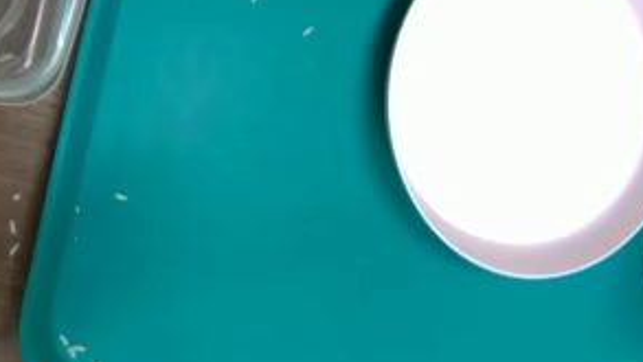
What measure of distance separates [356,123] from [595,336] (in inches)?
7.77

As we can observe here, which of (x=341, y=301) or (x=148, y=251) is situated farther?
(x=341, y=301)

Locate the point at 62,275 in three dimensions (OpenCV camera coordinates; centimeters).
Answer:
(-12.0, 4.4, 31.9)

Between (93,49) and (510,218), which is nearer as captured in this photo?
(93,49)

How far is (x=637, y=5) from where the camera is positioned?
0.409 metres

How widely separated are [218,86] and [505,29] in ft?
0.520

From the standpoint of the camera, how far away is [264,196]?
1.154 ft

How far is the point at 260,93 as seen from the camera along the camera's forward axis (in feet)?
1.132

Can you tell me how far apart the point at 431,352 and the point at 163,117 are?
7.58 inches

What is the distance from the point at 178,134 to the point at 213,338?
10.2cm

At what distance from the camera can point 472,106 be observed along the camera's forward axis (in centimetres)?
38.6

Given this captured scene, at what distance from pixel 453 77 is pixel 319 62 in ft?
0.240

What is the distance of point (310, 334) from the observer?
0.369 meters

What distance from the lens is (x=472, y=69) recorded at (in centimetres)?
38.4

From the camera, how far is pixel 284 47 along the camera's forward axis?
0.348m

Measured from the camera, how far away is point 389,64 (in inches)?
14.54

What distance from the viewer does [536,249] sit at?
408 mm

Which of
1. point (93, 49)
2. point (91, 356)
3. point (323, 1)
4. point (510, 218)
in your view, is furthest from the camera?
point (510, 218)

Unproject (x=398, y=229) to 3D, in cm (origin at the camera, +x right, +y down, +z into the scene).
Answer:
(3.9, 2.5, 38.2)

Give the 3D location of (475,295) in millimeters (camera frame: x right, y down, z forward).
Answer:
(82, 62, 403)

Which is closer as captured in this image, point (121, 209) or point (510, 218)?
point (121, 209)

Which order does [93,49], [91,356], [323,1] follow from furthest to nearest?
[323,1] > [91,356] > [93,49]

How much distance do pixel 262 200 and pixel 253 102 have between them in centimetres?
4.9
